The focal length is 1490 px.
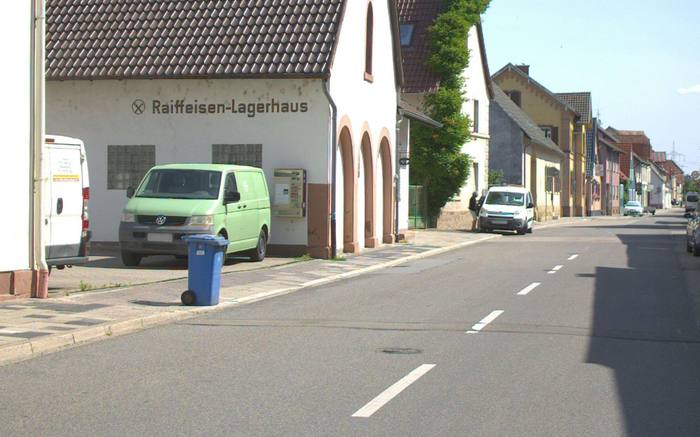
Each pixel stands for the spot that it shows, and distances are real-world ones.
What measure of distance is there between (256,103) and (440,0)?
28.7 metres

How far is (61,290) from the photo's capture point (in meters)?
21.4

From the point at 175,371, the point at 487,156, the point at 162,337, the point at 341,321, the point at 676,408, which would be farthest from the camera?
the point at 487,156

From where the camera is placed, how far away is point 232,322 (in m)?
17.6

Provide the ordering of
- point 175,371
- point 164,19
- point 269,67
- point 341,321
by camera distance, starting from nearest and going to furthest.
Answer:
1. point 175,371
2. point 341,321
3. point 269,67
4. point 164,19

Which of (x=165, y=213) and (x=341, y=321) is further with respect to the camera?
(x=165, y=213)

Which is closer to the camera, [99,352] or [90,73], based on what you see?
[99,352]

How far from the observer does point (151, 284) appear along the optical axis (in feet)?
73.8

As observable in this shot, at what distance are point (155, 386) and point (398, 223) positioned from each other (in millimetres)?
31225

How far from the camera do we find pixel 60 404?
1060 cm

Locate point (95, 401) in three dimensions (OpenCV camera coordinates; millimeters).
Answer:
(-1823, 1306, 10701)

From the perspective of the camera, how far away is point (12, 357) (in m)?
13.2

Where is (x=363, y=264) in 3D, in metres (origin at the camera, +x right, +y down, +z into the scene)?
(0.28, 0.95, 31.21)

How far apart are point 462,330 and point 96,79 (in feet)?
61.9

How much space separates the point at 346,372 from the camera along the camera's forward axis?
12656 mm

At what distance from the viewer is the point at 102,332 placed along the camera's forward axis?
1525 cm

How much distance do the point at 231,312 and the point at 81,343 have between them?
4868mm

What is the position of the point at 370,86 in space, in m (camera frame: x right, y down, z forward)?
(0.49, -3.18, 36.10)

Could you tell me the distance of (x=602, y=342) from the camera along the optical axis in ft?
51.3

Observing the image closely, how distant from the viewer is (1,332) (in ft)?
48.6

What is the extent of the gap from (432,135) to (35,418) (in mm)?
47574

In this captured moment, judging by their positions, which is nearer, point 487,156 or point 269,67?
point 269,67

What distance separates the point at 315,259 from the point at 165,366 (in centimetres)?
1888
